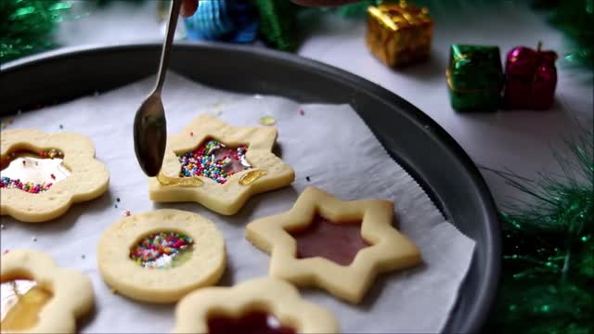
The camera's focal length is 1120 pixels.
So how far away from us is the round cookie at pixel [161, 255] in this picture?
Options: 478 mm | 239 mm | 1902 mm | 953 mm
478 mm
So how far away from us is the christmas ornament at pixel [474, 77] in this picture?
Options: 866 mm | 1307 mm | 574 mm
574 mm
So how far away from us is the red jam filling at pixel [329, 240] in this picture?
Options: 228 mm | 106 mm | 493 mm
493 mm
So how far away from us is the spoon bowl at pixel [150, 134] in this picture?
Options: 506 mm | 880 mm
506 mm
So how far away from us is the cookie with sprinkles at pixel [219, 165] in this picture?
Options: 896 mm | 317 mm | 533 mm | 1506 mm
533 mm
